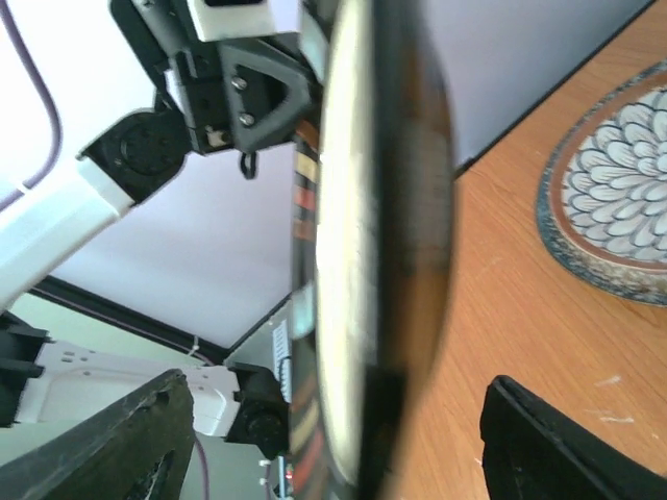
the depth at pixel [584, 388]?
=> roughly 34.2 centimetres
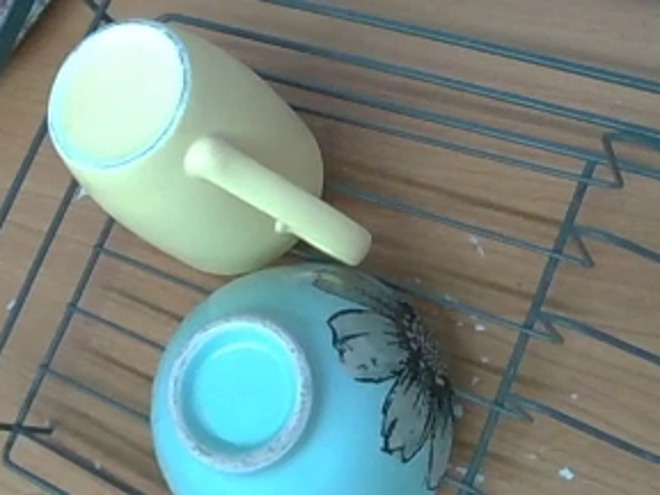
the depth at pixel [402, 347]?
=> roughly 32.7 centimetres
